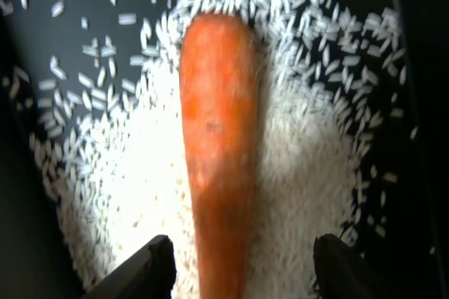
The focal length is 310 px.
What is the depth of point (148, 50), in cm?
12.1
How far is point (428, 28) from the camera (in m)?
0.129
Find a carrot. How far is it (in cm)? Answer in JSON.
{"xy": [219, 84], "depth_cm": 10.3}
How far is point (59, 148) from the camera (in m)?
0.123
